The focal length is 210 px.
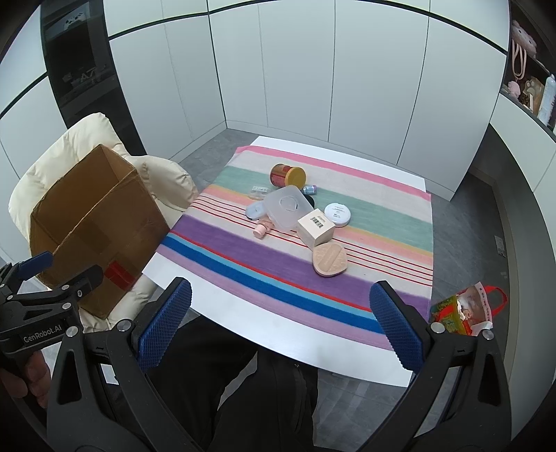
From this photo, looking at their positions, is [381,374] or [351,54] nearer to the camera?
[381,374]

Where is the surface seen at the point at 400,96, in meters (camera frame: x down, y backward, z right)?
(-0.637, -0.839, 0.628)

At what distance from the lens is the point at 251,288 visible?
0.35 meters

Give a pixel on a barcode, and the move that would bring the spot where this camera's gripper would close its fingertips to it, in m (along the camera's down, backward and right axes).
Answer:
[316,221], offset (-0.033, -0.253, 0.066)

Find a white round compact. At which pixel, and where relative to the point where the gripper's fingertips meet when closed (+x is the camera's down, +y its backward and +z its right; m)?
(337, 215), offset (-0.046, -0.298, 0.119)

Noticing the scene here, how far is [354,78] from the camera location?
2.980ft

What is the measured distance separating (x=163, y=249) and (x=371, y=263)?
1.391ft

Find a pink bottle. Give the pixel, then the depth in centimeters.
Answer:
(261, 229), 40.8 centimeters

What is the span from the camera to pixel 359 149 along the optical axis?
1225mm

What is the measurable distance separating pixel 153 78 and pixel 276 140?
3.225 feet

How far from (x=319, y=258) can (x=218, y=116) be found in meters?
1.59

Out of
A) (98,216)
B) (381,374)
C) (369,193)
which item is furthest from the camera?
(369,193)

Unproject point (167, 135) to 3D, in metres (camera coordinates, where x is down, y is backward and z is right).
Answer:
(-0.565, -1.221, -0.751)

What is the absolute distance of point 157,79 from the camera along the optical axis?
0.94m

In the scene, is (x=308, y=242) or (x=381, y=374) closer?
(x=381, y=374)

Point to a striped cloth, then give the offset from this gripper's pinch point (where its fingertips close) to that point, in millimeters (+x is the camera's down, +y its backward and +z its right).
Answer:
(365,216), offset (-44, -313, 188)

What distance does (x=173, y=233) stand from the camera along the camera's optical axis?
435mm

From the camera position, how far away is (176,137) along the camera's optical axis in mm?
1296

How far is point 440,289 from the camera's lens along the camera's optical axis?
0.74 metres

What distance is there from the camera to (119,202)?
308mm

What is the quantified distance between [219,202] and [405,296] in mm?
440

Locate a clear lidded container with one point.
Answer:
(287, 208)

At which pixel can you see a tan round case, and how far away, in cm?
(329, 259), 36.3 cm
